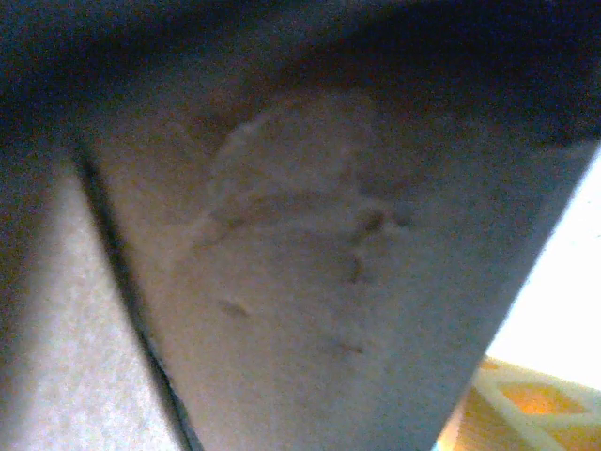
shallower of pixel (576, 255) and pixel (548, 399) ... pixel (548, 399)
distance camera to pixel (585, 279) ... 0.222 m
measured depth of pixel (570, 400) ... 0.064 m
